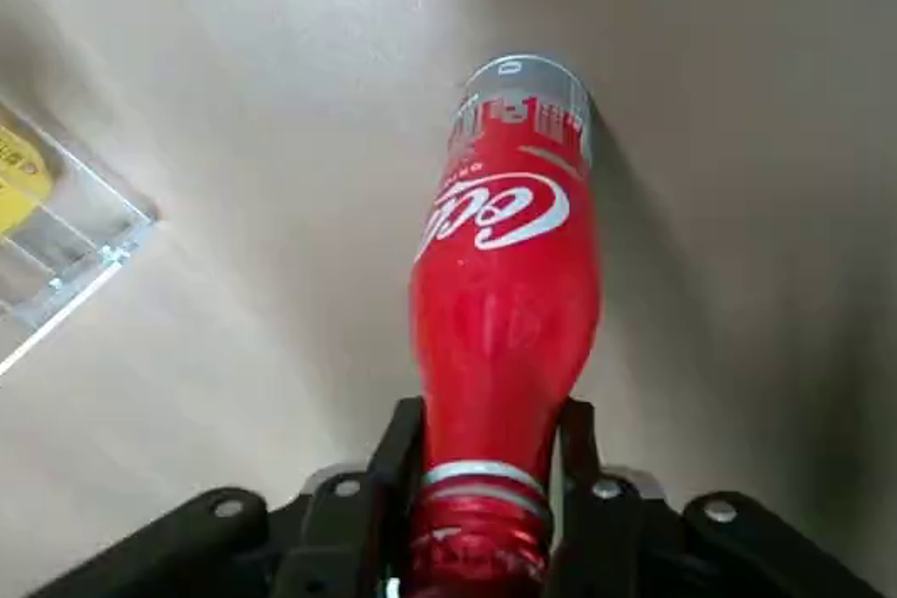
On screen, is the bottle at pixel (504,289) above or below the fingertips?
above
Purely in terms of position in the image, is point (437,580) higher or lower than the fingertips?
lower
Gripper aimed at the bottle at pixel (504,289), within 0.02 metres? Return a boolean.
false
